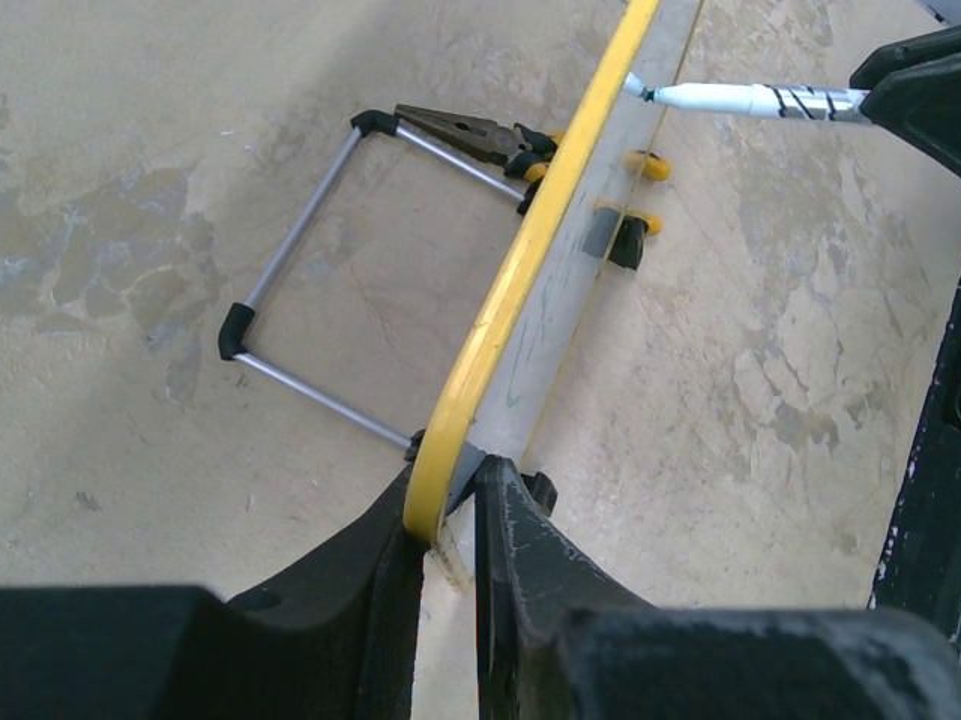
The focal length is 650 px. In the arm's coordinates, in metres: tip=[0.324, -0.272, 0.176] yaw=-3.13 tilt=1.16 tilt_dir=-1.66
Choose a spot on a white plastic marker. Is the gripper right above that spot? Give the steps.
White plastic marker: pixel (762, 101)
Going straight down, the gripper lands at: (388, 521)
Gap right in the picture: about 0.086 m
Gap up in the picture: about 0.112 m
Picture right, in the arm's axes = (cos(yaw), sin(yaw)) = (cos(-3.13), sin(-3.13)) = (-1.000, -0.012)
Picture up, in the arm's axes = (-sin(yaw), cos(yaw)) = (0.012, -1.000)
Move = gap right * picture right + gap up * picture up = 0.086 * (-1.000, -0.012) + 0.112 * (0.012, -1.000) = (-0.085, -0.113) m
Target = tip + move = (0.324, -0.272) + (-0.085, -0.113) = (0.239, -0.385) m
Length of the move = sqrt((-0.085)^2 + (-0.113)^2) = 0.141 m
Lined up (within 0.02 m)? 0.141 >= 0.02, so no
